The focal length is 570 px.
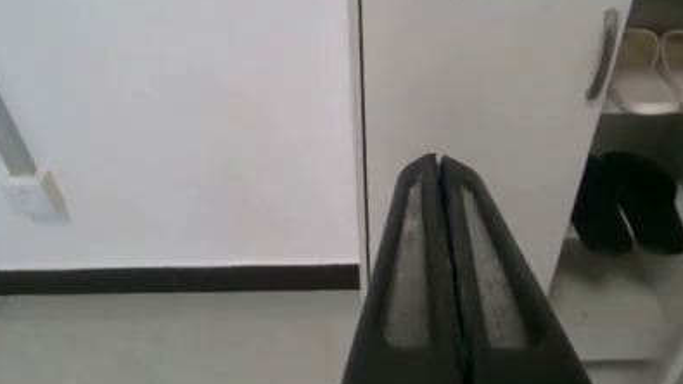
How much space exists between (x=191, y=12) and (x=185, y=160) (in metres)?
0.217

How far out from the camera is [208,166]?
822mm

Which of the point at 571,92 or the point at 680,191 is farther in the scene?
the point at 680,191

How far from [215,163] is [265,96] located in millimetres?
136

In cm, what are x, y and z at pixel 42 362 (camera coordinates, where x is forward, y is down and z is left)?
(91.5, 26.1, 45.6)

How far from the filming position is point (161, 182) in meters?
0.844

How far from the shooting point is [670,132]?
732mm

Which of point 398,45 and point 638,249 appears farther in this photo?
point 638,249

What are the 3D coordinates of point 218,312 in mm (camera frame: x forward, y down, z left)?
(952, 196, 198)

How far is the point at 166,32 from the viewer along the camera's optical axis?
69.3 centimetres

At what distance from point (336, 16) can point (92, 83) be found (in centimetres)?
31.9

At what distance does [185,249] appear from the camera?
93.2 cm

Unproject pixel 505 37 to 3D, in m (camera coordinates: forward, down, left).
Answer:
(0.426, -0.118, -0.125)

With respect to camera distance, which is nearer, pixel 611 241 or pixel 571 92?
pixel 571 92

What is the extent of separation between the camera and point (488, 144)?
1.611 feet

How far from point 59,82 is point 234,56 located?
224 mm

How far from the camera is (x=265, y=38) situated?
2.272 feet

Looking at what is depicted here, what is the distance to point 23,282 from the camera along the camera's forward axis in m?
0.988

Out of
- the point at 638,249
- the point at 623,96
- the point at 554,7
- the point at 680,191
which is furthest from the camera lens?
the point at 638,249

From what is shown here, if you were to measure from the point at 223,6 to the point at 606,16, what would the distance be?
0.425 m

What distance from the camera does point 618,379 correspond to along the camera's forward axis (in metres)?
0.807

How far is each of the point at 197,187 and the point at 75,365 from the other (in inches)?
13.42

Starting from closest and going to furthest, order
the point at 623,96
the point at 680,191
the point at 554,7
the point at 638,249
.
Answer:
the point at 554,7, the point at 623,96, the point at 680,191, the point at 638,249
